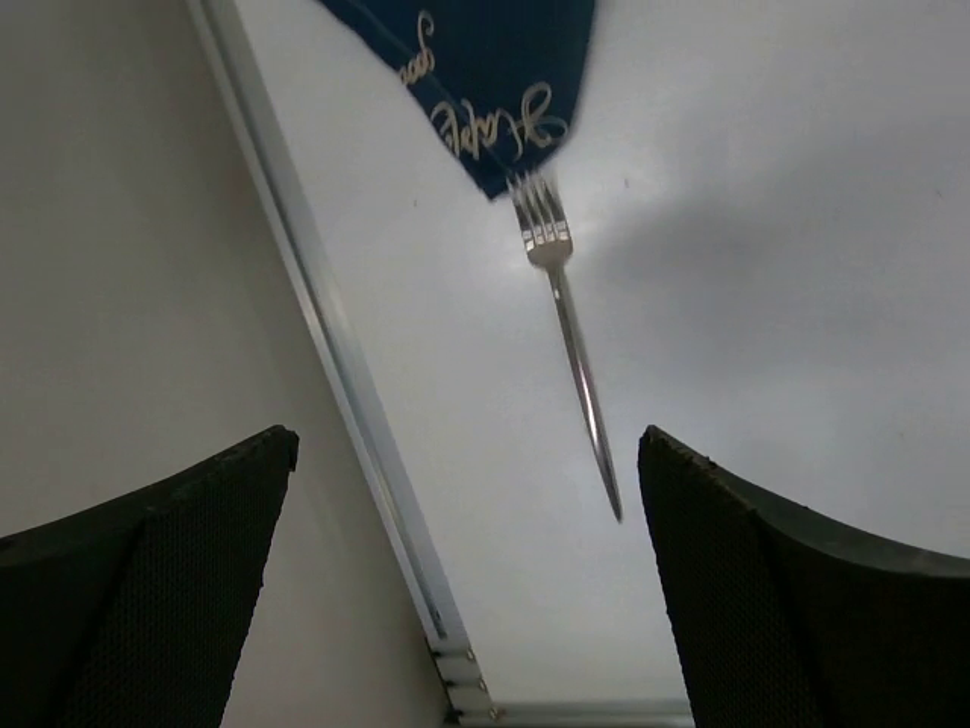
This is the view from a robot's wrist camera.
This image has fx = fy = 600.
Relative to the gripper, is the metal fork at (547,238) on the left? No
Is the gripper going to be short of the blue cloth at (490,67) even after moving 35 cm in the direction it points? No
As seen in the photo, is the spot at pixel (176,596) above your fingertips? No
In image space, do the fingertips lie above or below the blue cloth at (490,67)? Below
